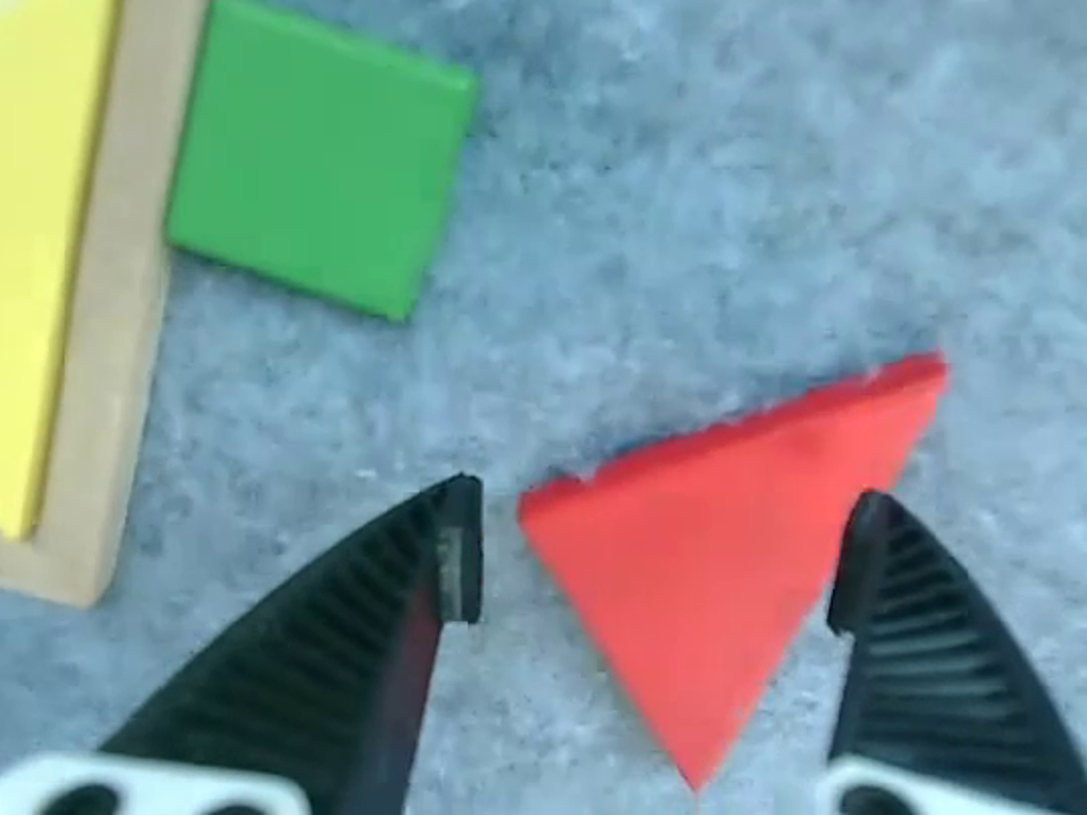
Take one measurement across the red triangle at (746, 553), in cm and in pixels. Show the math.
True size ≈ 5.7 cm
Endpoints: (601, 648), (911, 447)
Apparent size = sqrt((911 - 601)^2 + (648 - 447)^2) = 369 px
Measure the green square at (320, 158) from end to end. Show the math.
True size ≈ 3.5 cm
Endpoints: (188, 114), (448, 201)
Apparent size = sqrt((448 - 188)^2 + (201 - 114)^2) = 274 px
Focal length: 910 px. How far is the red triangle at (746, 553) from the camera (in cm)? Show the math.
Distance from the camera = focal length * true size / apparent size = 910 * 5.7 / 369 = 14.1 cm
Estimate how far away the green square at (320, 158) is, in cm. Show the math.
Distance from the camera = focal length * true size / apparent size = 910 * 3.5 / 274 = 11.6 cm
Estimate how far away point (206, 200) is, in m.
0.121
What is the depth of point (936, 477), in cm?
14.2
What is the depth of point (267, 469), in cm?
14.4
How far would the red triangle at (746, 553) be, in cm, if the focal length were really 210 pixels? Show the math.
Distance from the camera = focal length * true size / apparent size = 210 * 5.7 / 369 = 3.2 cm
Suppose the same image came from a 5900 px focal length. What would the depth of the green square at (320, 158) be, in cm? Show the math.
Distance from the camera = focal length * true size / apparent size = 5900 * 3.5 / 274 = 75.4 cm
